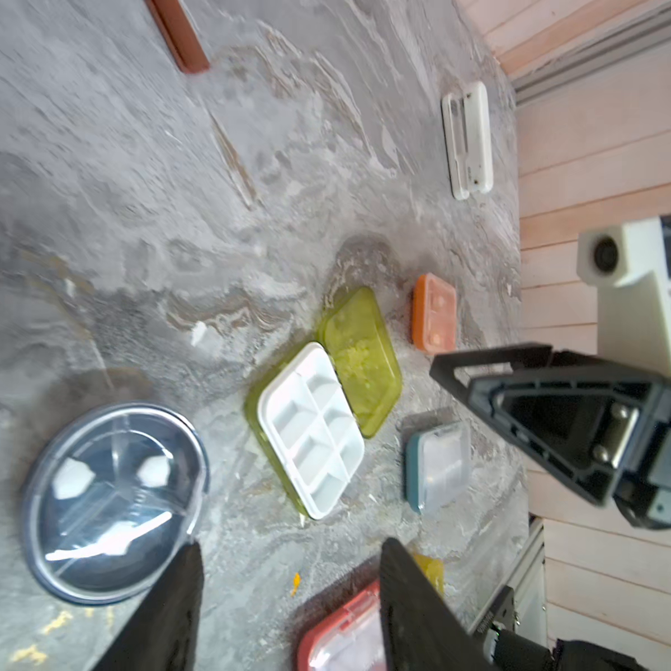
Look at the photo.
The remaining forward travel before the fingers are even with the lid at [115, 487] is 5.3 cm.
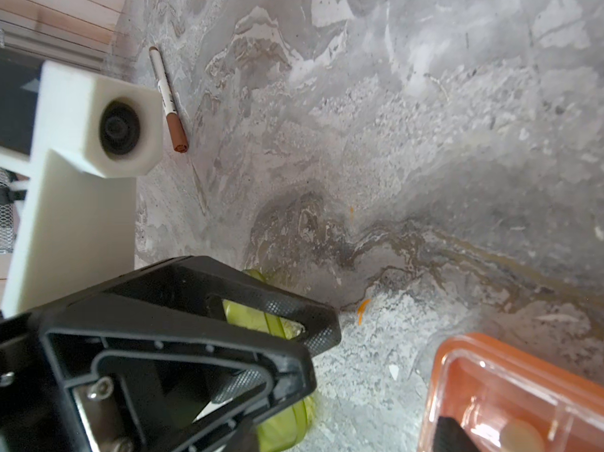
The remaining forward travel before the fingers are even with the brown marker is 24.9 cm.
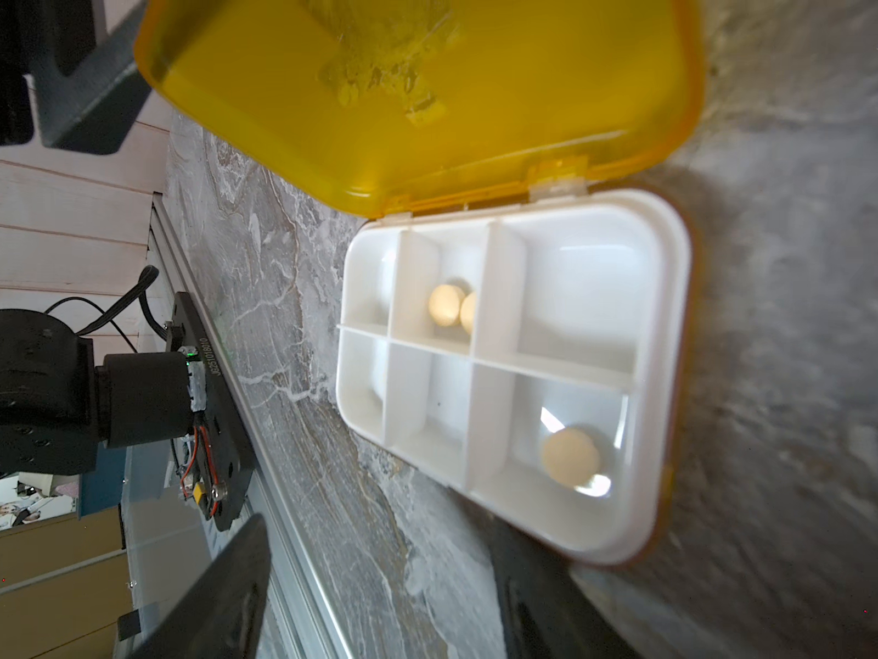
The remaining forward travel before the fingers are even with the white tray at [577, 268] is 1.4 cm.
